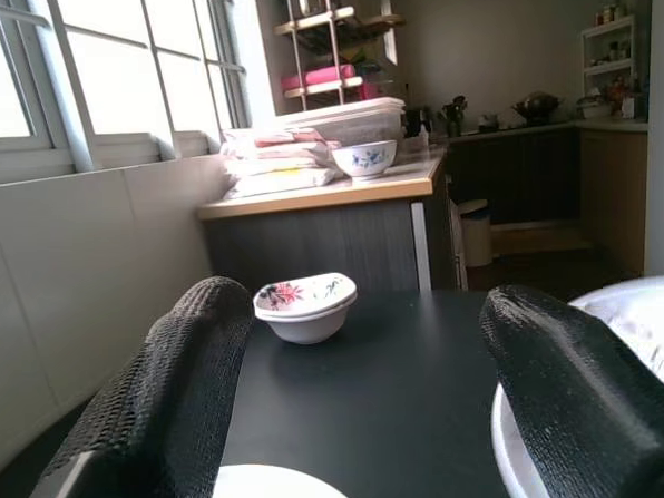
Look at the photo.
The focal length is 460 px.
Comparing the point at x=383, y=152 and the point at x=326, y=468, the more distant object is the point at x=383, y=152.
The real-world distance between the point at x=383, y=152 and the point at x=114, y=159 is approximately 45.7 centimetres.
The distance of the point at x=377, y=104 from the point at x=267, y=233 is about 42.7 centimetres.
The distance from the point at x=326, y=468 to the point at x=18, y=145 is 57.7 centimetres.
